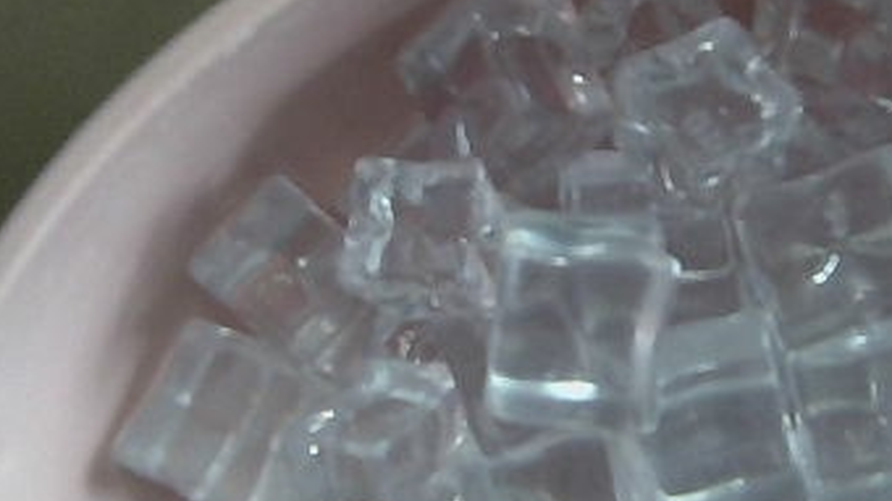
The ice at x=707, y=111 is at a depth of 16cm.
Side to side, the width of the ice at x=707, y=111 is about 2cm.
